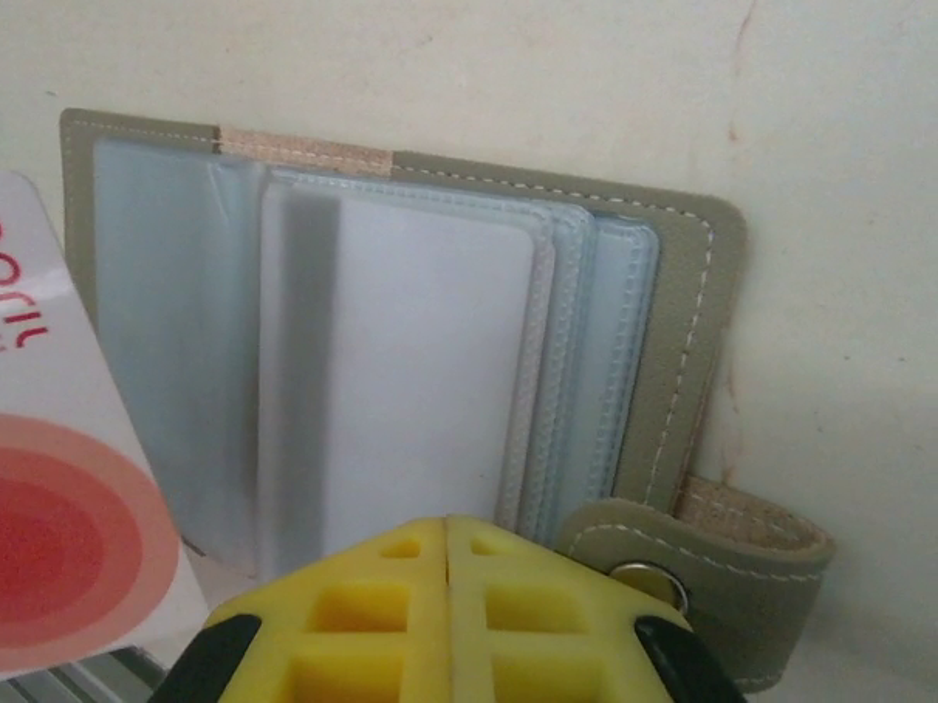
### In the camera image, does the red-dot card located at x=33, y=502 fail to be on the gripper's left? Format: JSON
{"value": "no"}

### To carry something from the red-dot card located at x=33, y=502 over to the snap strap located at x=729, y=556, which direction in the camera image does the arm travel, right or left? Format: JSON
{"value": "right"}

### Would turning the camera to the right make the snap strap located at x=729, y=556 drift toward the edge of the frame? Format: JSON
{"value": "no"}

